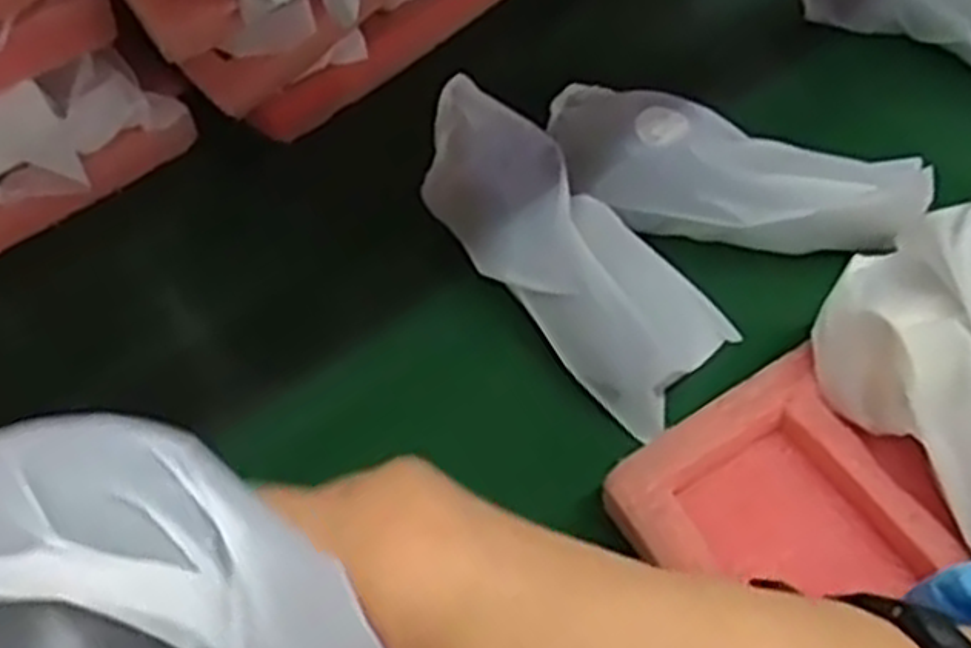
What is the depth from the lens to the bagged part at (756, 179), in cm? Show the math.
Opposite edges: (548, 123), (920, 218)
Actual size across the line of sight ≈ 20.0 cm
Size in the image = √((920 - 548)² + (218 - 123)²) = 384 px
Focal length ≈ 1090 px
Distance from the camera = focal length · actual size / size in the image = 1090 · 20.0 / 384 = 56.8 cm
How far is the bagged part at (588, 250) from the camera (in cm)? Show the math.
Opposite edges: (440, 94), (703, 365)
Actual size across the line of sight ≈ 18.9 cm
Size in the image = √((703 - 440)² + (365 - 94)²) = 378 px
Distance from the camera = focal length · actual size / size in the image = 1090 · 18.9 / 378 = 54.5 cm
